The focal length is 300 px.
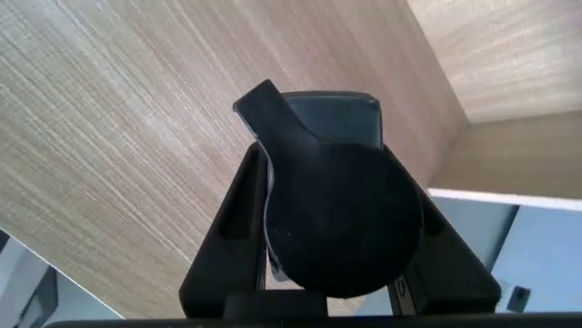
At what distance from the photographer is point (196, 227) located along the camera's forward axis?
27.3 cm

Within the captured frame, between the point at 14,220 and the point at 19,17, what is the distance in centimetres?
14.5

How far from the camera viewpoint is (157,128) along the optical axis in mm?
258

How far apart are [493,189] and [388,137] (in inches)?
5.50

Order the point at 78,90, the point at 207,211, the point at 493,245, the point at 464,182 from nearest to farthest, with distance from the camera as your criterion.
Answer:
the point at 78,90
the point at 207,211
the point at 464,182
the point at 493,245

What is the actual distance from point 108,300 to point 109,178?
9.8 centimetres

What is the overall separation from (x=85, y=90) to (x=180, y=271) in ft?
0.553

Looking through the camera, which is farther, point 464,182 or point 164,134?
point 464,182

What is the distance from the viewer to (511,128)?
1.329ft

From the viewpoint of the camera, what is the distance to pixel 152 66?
0.256 meters

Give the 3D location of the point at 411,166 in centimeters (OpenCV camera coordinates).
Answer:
(16.8, 0.5, 42.0)

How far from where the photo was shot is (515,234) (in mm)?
1666

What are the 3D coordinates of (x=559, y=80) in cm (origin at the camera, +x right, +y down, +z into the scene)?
(31.6, -9.7, 35.2)

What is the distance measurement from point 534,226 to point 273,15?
1.958 metres

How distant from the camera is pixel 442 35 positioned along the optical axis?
410 mm

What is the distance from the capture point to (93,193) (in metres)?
0.234

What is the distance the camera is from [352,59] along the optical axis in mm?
367

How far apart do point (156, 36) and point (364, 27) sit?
0.812 ft

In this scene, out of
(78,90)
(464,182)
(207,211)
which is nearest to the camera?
(78,90)

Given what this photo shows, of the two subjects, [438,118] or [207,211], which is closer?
[207,211]

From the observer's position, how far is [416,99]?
1.385 feet

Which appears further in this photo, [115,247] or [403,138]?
[403,138]

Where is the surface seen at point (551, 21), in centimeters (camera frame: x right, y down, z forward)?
(27.8, -15.2, 32.0)
